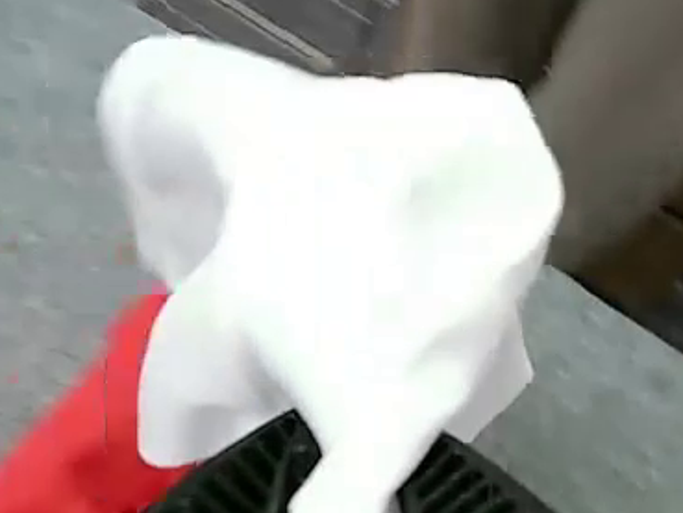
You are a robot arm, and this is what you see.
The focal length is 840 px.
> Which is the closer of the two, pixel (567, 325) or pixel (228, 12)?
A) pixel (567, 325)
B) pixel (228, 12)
A
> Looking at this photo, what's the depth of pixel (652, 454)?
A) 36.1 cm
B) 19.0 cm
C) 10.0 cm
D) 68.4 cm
A
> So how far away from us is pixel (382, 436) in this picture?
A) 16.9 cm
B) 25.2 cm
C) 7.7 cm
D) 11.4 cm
D
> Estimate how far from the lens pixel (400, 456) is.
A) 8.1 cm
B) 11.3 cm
B
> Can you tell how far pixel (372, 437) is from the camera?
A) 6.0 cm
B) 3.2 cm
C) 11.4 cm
C
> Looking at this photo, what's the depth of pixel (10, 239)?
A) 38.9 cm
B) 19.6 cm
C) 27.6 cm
A
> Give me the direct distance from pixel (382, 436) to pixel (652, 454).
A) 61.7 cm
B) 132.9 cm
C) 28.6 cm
C
